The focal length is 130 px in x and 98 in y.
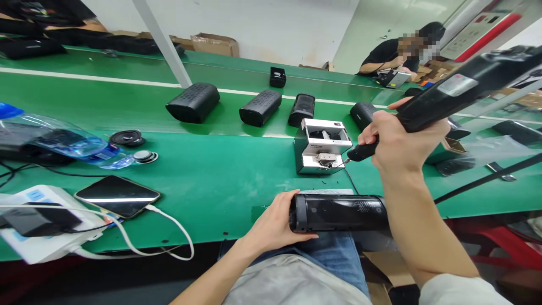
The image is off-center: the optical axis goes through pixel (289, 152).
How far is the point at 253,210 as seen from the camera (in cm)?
33.6

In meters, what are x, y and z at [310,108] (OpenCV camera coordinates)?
(0.091, -0.249, 0.567)

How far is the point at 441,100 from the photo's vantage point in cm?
12.9

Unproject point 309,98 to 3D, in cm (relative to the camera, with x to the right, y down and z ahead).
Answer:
(9.6, -33.2, 61.8)

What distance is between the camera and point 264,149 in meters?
0.475

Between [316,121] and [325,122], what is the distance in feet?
0.091

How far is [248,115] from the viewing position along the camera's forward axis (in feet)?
1.631

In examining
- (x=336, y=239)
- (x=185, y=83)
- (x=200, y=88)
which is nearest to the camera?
(x=336, y=239)

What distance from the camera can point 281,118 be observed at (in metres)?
0.682

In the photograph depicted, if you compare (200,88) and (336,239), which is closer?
(336,239)

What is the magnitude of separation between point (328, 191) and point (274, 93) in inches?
21.45

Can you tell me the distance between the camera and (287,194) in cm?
30.8

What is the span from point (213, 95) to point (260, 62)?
1111 millimetres

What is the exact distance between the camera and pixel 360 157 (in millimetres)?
240

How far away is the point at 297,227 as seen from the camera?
0.836ft

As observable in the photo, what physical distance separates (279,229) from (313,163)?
0.707 ft

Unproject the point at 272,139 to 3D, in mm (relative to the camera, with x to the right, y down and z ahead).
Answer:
(-65, -65, 513)

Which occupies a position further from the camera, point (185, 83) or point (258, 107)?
point (185, 83)

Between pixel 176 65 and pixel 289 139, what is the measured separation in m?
0.658

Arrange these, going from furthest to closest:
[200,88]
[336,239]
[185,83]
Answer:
[185,83] > [200,88] > [336,239]

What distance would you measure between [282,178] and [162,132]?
46.6cm

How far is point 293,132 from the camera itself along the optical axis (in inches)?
23.20
